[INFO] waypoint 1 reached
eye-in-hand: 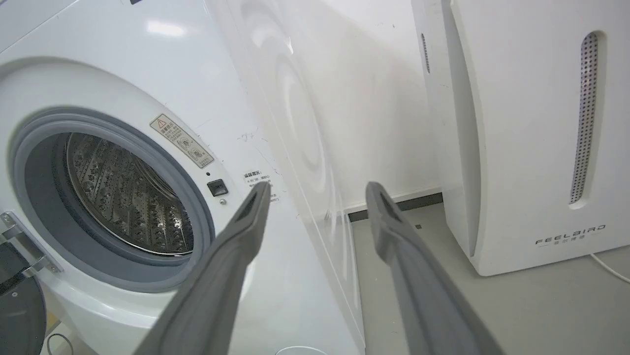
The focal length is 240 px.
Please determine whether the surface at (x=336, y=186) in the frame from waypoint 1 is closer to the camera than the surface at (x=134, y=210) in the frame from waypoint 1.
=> no
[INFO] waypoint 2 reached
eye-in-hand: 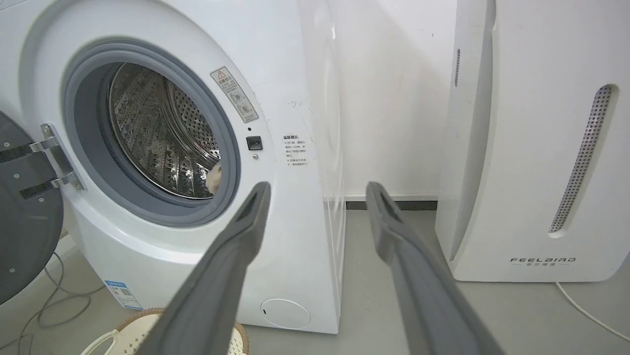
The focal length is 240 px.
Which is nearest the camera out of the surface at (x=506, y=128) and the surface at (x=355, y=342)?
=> surface at (x=506, y=128)
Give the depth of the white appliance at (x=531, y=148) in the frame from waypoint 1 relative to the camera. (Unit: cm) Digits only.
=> 40.6
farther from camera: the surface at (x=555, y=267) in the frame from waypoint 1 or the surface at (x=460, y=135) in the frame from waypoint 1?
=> surface at (x=555, y=267) in the frame from waypoint 1
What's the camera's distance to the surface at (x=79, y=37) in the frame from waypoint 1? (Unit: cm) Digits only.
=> 24.1
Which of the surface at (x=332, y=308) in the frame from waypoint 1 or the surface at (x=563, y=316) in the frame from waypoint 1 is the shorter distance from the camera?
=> surface at (x=332, y=308) in the frame from waypoint 1
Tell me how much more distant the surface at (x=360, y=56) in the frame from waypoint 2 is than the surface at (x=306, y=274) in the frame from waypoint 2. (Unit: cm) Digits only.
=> 27.4
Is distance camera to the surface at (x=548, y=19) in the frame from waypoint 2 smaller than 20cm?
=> no
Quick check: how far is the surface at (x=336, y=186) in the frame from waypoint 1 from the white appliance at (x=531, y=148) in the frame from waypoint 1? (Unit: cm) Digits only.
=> 49.1
